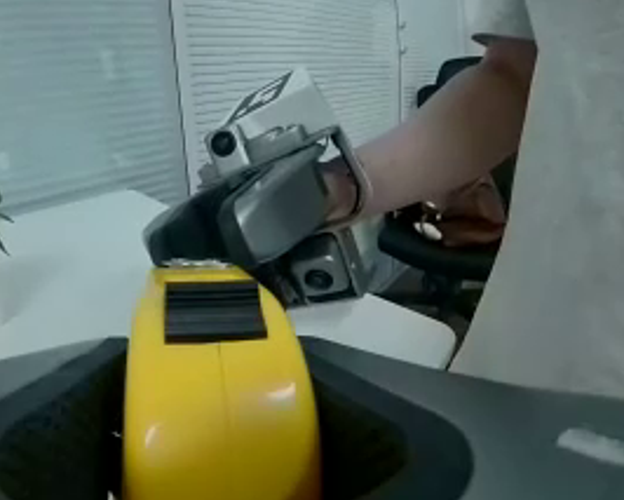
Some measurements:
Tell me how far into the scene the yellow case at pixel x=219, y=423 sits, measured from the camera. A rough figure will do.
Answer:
8 centimeters.
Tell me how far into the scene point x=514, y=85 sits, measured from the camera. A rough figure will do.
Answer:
29 centimeters.
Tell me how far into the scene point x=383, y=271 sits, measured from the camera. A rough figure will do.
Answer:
167 centimeters.
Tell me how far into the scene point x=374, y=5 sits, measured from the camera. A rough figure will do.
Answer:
115 centimeters.
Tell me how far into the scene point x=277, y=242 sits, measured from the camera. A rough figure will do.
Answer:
13 centimeters.
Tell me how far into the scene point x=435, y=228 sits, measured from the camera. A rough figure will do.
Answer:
116 centimeters.
